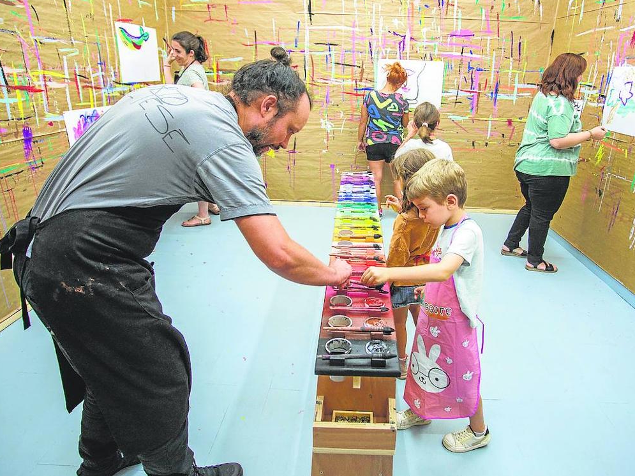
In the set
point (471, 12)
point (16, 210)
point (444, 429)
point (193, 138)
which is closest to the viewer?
point (193, 138)

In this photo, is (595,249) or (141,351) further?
(595,249)

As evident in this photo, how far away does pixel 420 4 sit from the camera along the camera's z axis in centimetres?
409

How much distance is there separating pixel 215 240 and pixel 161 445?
2509mm

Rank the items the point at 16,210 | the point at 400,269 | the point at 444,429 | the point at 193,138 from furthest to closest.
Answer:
the point at 16,210, the point at 444,429, the point at 400,269, the point at 193,138

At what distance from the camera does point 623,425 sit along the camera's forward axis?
1827 mm

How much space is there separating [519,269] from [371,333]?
7.69 ft

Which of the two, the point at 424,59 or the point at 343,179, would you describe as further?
the point at 424,59

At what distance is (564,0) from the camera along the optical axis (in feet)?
13.0

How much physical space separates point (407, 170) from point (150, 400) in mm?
1292

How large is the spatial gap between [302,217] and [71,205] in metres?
3.29

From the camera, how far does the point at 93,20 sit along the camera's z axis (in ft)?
10.4

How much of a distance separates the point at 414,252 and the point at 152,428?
1146 mm

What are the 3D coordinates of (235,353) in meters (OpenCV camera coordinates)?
(-0.42, 0.59, 2.26)

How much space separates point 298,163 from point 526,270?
2.45 m

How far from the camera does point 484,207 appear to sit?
4.62 m

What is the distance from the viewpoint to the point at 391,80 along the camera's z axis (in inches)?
142

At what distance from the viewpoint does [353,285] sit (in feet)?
5.19

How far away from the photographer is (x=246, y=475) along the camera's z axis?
5.24ft

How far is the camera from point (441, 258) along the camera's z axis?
4.94ft

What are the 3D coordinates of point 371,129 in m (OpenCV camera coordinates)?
(0.47, -0.95, 3.88)

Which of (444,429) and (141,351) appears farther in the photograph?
(444,429)

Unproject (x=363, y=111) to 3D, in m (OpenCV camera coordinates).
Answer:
(0.41, -1.12, 3.95)
